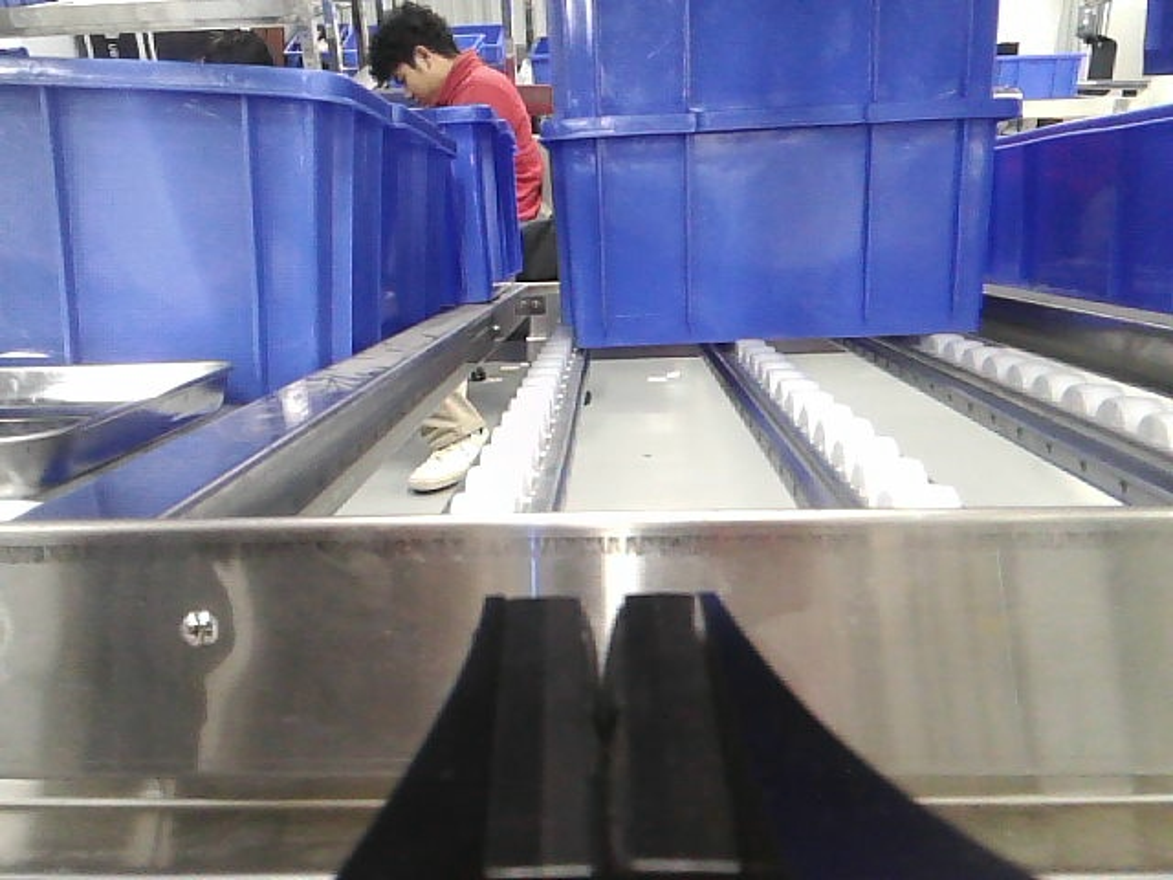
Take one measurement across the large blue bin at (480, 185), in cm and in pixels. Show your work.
Real span ≈ 20.4 cm
Edge pixels: (463, 107), (501, 281)
Span in the image = √((501 - 463)² + (281 - 107)²) = 178 px
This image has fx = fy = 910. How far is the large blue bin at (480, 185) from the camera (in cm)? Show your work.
Depth = focal length × real span / span in the image = 910 × 20.4 / 178 = 104.3 cm
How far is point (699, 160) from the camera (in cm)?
69.6
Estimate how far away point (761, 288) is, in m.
0.730
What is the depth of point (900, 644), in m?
0.218
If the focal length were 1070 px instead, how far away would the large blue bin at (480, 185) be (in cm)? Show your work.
Depth = focal length × real span / span in the image = 1070 × 20.4 / 178 = 122.6 cm
